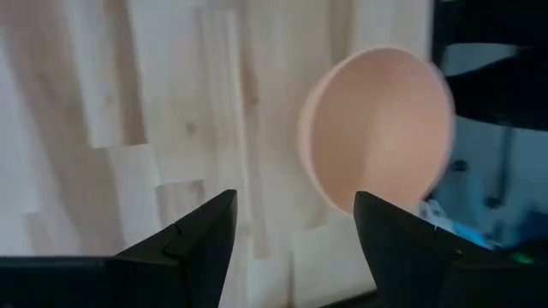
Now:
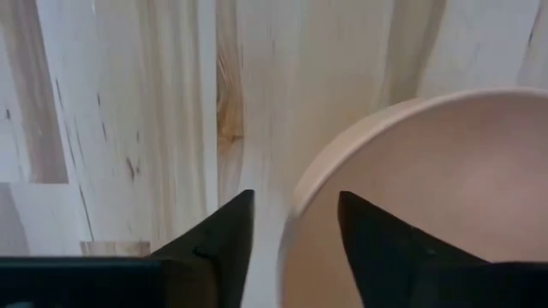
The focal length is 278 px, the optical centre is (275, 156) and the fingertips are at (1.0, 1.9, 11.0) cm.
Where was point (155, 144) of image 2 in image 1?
[205, 111]
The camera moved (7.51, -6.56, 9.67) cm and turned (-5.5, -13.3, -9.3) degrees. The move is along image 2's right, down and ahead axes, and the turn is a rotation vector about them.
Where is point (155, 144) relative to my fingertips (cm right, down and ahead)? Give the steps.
In image 1: (205, 111)
Lens distortion: small
Corrected for the turn = (205, 111) rotated by (5.5, 13.3, 9.3) degrees = (280, 79)
Shift in x = 280 − 155 = 125 px
Pixels from centre = 280 − 275 = 5 px
Depth = (focal length × move right − pixels from centre × move ahead) ÷ shift = (278 × 7.51 − 5 × 9.67) ÷ 125 = (2087.78 − 48.35) ÷ 125 = 2039.43 ÷ 125 = 16.3 cm
Right of the camera = (x − centre x) × depth ÷ focal length = (155 − 275) × 16.3 ÷ 278 = -7.0 cm
Down from the camera = (y − centre y) × depth ÷ focal length = (144 − 156) × 16.3 ÷ 278 = -0.7 cm
From the fingertips = (right, down, depth) − fingertips = (-7.0, -0.7, 16.3) − (1.0, 1.9, 11.0) = (-8.0, -2.6, 5.3) cm
Would closing now pinch that exact spot? no
